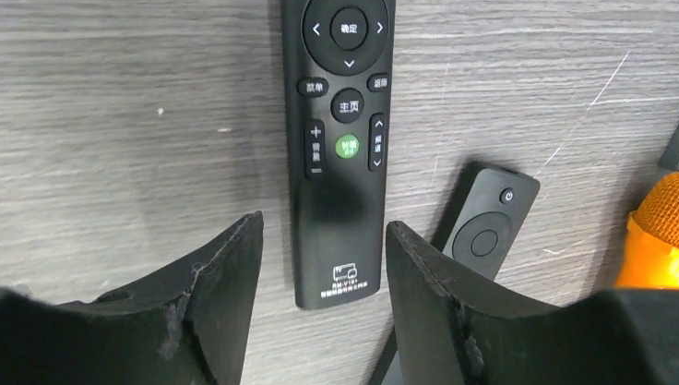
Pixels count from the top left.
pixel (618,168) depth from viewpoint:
218 mm
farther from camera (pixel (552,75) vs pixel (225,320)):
pixel (552,75)
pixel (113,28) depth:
119 mm
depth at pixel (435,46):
155 mm
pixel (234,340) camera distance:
110 mm
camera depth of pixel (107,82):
124 mm
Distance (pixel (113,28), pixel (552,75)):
175 mm
